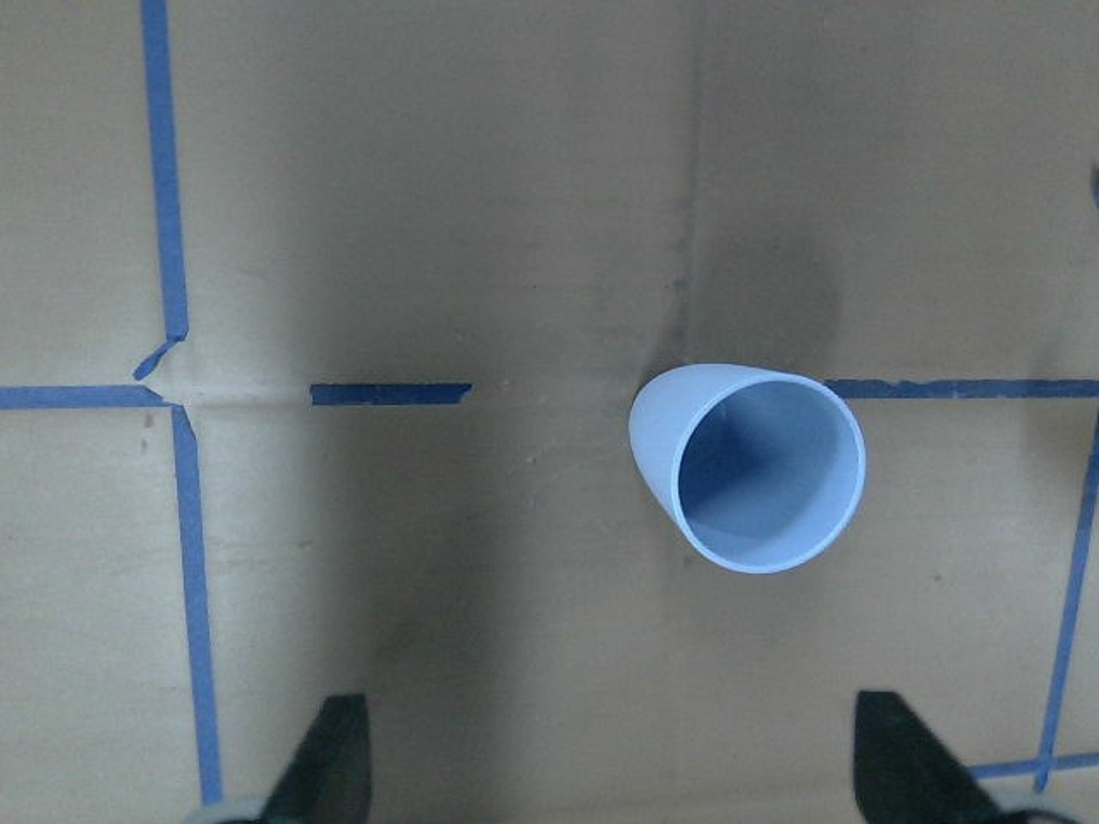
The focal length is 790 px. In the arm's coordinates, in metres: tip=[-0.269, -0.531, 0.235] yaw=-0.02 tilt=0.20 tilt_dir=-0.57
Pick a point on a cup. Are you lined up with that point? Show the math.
Cup: at (749, 454)
Where the gripper would land: (498, 435)
Offset right in the picture ≈ 0.120 m
Offset up in the picture ≈ -0.011 m
Picture right, in the arm's axes = (cos(yaw), sin(yaw)) = (cos(-0.02), sin(-0.02)) = (1.000, -0.020)
Picture up, in the arm's axes = (-sin(yaw), cos(yaw)) = (0.020, 1.000)
Move = offset right * picture right + offset up * picture up = 0.120 * (1.000, -0.020) + (-0.011) * (0.020, 1.000) = (0.120, -0.013) m
Target = tip + move = (-0.269, -0.531) + (0.120, -0.013) = (-0.149, -0.544) m
Distance to move = sqrt(0.120^2 + (-0.013)^2) = 0.121 m
Lined up (within 0.02 m)? 0.121 >= 0.02, so no
